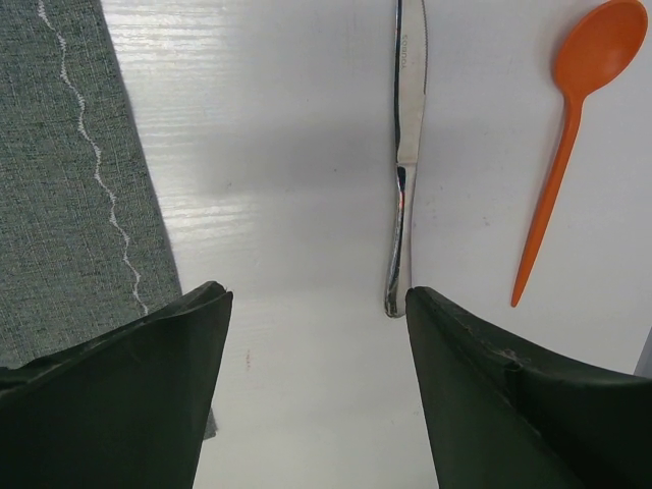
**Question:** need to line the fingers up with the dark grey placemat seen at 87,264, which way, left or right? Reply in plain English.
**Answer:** I'm going with left.

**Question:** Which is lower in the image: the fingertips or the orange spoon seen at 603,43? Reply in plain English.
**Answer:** In the image, the fingertips appear lower than the orange spoon seen at 603,43.

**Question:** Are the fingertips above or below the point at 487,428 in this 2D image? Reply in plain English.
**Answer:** In the 2D image, the fingertips are above the point at 487,428.

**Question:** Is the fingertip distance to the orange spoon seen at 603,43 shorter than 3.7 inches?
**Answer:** no

